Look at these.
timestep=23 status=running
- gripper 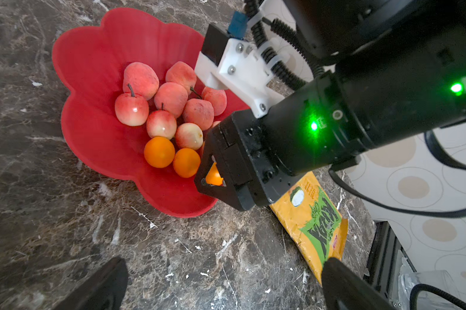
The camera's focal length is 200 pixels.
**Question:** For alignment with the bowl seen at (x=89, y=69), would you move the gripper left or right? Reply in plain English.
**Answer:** Pretty sure it's left.

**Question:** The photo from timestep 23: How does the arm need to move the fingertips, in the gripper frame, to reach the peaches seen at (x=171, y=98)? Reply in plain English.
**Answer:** Head 0.064 m to the left, 0.036 m up and 0.185 m forward.

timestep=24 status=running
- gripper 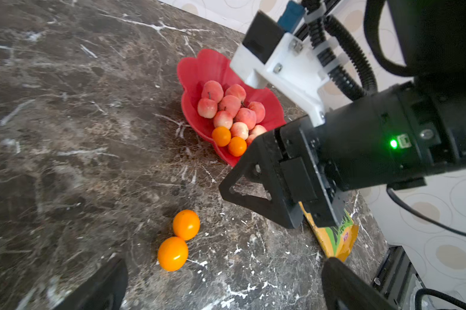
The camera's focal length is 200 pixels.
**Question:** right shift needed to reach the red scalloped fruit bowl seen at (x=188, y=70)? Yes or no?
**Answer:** No.

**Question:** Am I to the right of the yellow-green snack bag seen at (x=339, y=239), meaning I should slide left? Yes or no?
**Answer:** No.

